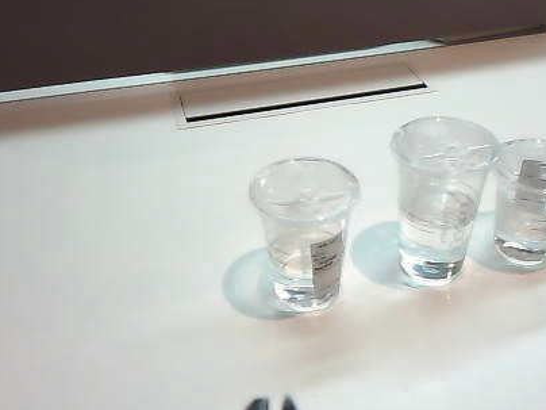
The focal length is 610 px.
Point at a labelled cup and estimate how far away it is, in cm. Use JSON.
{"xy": [304, 196], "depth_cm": 52.1}
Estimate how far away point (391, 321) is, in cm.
56.7
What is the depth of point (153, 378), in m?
0.516
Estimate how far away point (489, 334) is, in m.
0.555
